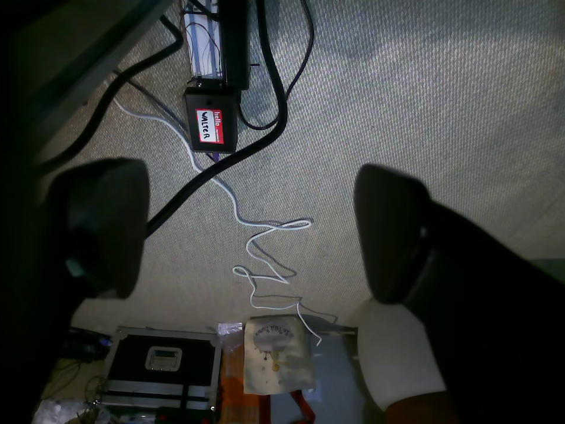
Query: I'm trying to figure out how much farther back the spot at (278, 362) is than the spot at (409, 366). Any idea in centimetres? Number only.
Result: 25.0
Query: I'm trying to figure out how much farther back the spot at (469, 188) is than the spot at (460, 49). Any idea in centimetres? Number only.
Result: 24.6
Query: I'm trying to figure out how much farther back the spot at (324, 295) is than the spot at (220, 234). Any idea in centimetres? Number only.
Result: 26.0
